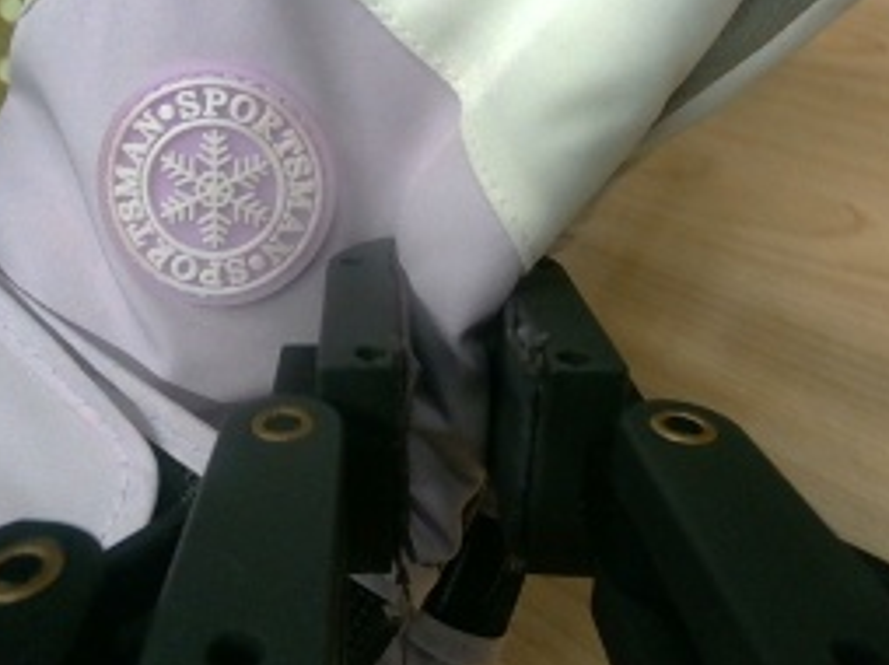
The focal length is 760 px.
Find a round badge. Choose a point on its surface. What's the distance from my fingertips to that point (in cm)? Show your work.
Where the fingertips would meet: pixel (422, 316), depth ≈ 11.2 cm
Round badge: pixel (215, 187), depth ≈ 9.4 cm
Ahead = object depth - fingertip depth = 9.4 - 11.2 = -1.8 cm
Right of the fingertips ≈ -2.7 cm
Down from the fingertips ≈ -1.7 cm
Distance = √(ahead² + right² + down²) = √((-1.8)² + (-2.7)² + (-1.7)²) = 3.7 cm
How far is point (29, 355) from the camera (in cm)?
9.3
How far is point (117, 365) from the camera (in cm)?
9.4
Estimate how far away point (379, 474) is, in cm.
7.7
